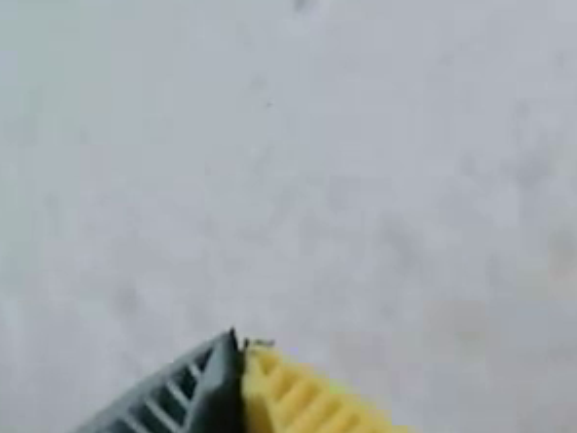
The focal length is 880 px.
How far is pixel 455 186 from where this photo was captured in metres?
0.27

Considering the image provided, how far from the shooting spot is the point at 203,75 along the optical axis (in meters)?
0.31

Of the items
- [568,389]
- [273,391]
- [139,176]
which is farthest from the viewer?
[139,176]

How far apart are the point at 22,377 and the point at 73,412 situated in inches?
0.80

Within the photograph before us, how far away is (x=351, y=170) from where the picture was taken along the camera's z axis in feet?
0.91

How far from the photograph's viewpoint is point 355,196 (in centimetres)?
27.3

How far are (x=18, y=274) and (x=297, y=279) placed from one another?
8.8 cm

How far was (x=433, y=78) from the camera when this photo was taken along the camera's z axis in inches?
11.57

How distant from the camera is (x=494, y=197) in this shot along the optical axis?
26.5 centimetres

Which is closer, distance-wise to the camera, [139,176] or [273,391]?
[273,391]

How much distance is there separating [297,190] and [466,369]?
7.9 cm

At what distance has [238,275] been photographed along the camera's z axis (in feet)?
0.87

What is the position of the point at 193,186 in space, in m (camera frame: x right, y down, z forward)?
(-0.031, -0.010, 0.285)

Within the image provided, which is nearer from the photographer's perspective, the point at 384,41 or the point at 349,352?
the point at 349,352

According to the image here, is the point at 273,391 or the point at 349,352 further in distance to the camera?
the point at 349,352

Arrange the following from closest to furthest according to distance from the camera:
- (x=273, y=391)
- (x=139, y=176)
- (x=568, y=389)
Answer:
(x=273, y=391) < (x=568, y=389) < (x=139, y=176)

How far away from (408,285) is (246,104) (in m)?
0.09

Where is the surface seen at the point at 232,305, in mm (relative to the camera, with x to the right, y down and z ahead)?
(-16, 26, 259)

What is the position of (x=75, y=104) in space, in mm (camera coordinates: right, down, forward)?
(-76, -40, 313)

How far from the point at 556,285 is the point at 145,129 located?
0.14 m

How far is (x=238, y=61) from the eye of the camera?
312 millimetres

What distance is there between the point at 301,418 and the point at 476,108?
193 millimetres

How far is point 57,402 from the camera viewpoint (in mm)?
250
